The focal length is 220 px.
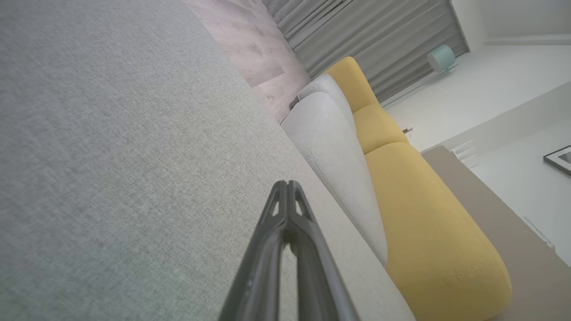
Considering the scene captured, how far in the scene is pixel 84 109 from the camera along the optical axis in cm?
13.0

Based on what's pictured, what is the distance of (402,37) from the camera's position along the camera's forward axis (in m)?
2.969

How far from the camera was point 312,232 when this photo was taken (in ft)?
0.239

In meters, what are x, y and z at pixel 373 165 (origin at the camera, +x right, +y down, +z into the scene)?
(0.601, -0.034, 1.487)

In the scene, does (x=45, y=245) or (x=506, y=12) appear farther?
(x=506, y=12)

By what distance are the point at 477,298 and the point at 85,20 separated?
3.574ft

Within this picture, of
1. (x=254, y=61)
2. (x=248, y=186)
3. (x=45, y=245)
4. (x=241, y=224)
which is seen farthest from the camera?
(x=254, y=61)

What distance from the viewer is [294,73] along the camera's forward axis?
2.570 m

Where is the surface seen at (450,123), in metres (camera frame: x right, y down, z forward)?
(1.438, -0.409, 1.859)

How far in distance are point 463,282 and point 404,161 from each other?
0.781 meters

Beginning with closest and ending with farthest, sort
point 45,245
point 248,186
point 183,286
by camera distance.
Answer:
point 45,245, point 183,286, point 248,186

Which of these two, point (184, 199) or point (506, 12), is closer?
point (184, 199)

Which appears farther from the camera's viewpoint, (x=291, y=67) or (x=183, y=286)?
(x=291, y=67)

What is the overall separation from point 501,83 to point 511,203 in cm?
127.0

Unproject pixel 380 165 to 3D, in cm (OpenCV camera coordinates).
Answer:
(62.7, -3.2, 143.4)

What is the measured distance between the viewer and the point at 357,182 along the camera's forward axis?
2.523 feet

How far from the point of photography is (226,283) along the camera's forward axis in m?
0.155

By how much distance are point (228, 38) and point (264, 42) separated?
81.5 cm

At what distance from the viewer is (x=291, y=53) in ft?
9.786

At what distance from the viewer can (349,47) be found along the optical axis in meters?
3.140

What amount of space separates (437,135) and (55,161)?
2.250 metres

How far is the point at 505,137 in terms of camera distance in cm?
160.0

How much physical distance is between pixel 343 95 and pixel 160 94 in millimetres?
2494
